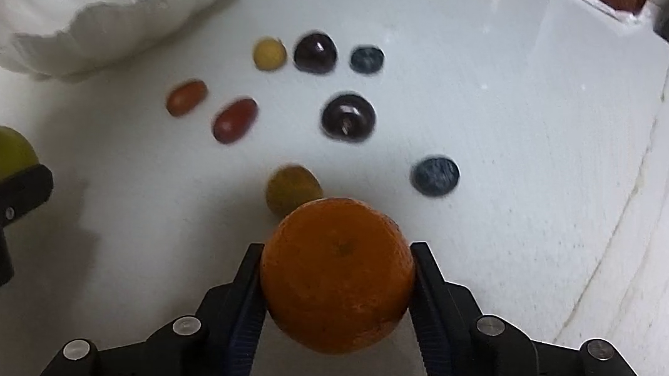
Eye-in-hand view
For the orange @ (x=340, y=272), is its width over 20 mm?
[a] No [b] Yes
[b] Yes
Farther one, the orange @ (x=340, y=272) or the white scalloped bowl @ (x=38, y=19)?
[a] the orange [b] the white scalloped bowl
[b] the white scalloped bowl
